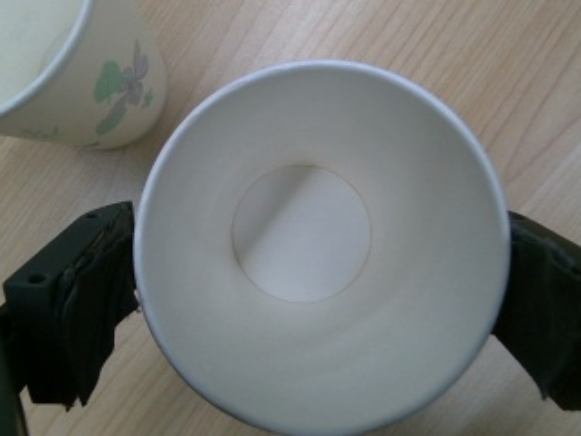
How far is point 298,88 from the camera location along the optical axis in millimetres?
83

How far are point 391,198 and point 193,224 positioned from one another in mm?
58

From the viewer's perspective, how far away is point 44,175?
0.15 metres

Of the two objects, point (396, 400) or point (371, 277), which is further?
point (371, 277)

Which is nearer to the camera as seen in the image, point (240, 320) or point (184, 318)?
point (184, 318)

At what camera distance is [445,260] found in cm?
9.3

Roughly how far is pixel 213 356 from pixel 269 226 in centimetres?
7.4

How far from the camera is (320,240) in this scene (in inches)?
5.86

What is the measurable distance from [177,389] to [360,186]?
107 millimetres

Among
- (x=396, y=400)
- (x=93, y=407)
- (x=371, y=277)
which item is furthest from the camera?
(x=93, y=407)

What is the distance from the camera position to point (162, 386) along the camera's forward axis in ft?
0.51

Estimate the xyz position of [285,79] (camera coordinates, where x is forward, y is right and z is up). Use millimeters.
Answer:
(79, -1, 28)

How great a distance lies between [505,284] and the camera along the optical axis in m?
0.08

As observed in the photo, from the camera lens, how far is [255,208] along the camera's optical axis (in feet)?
0.49

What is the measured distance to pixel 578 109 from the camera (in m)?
0.16

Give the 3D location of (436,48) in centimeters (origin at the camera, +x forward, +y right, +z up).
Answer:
(15.7, 5.6, 6.6)

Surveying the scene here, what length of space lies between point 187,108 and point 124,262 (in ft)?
0.30
